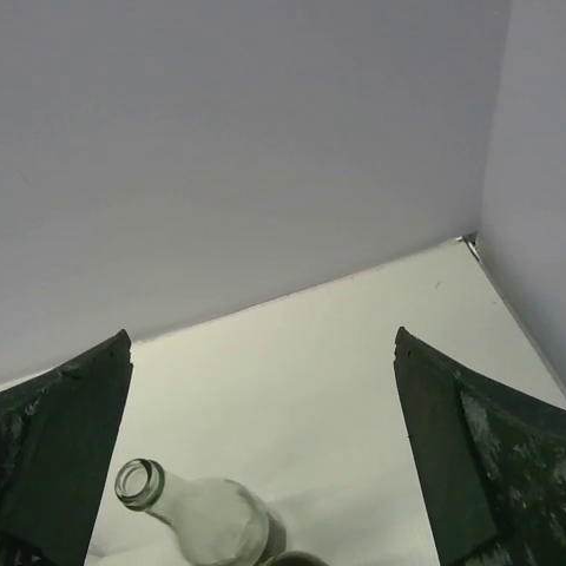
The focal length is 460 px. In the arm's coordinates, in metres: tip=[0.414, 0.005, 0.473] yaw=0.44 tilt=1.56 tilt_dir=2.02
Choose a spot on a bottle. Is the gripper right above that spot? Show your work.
Bottle: at (223, 525)
Where the gripper would land: (375, 565)
Error right in the picture ≈ -0.108 m
Error up in the picture ≈ 0.009 m
Picture right, in the arm's axes = (cos(yaw), sin(yaw)) = (cos(0.44), sin(0.44)) = (0.905, 0.426)
Picture up, in the arm's axes = (-sin(yaw), cos(yaw)) = (-0.426, 0.905)
Move = error right × picture right + error up × picture up = -0.108 × (0.905, 0.426) + 0.009 × (-0.426, 0.905) = (-0.102, -0.038) m
New position = tip + move = (0.414, 0.005) + (-0.102, -0.038) = (0.312, -0.033) m
Distance to move = √((-0.102)² + (-0.038)²) = 0.109 m
Lined up (within 0.02 m)? 0.109 ≥ 0.02, so no
